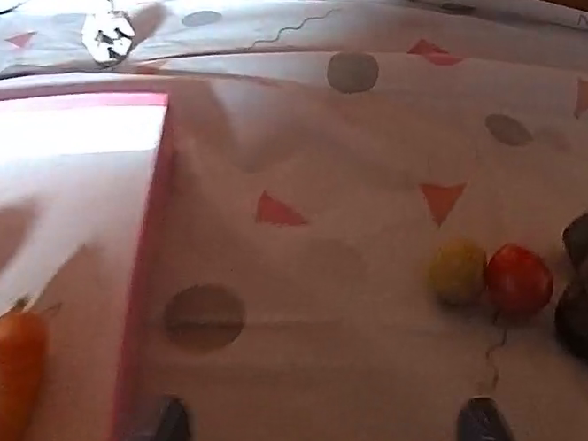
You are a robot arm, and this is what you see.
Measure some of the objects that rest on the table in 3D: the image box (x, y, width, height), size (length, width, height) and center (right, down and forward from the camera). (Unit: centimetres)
red tomato: [484, 244, 69, 74]; [2.8, 2.3, 1.9]; [8.9, 2.6, 20.6] cm

